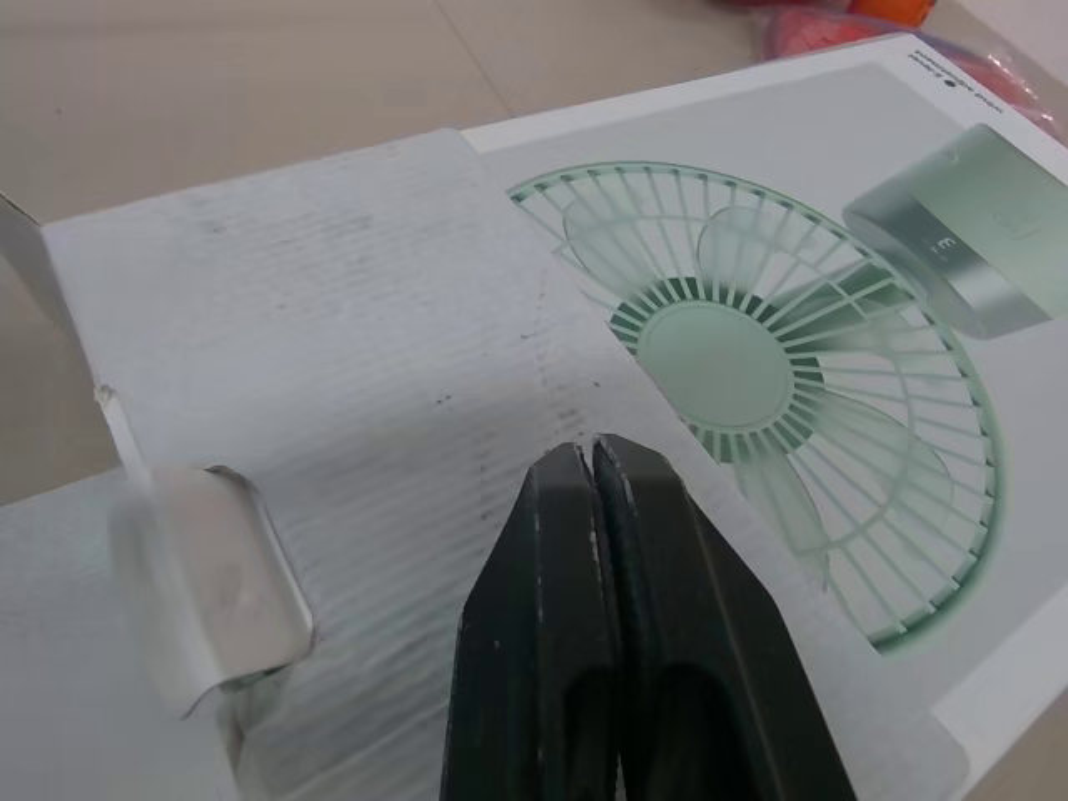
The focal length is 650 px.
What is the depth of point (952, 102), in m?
0.190
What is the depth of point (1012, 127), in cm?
18.7
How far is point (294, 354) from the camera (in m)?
0.106
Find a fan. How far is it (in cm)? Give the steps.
Location: (803, 359)
Opposite edges: (645, 164), (976, 573)
Size in pixels = √((976 - 645)² + (573 - 164)²) = 526 px
True size ≈ 10.3 cm
Depth = focal length · true size / size in pixels = 650 · 10.3 / 526 = 12.7 cm
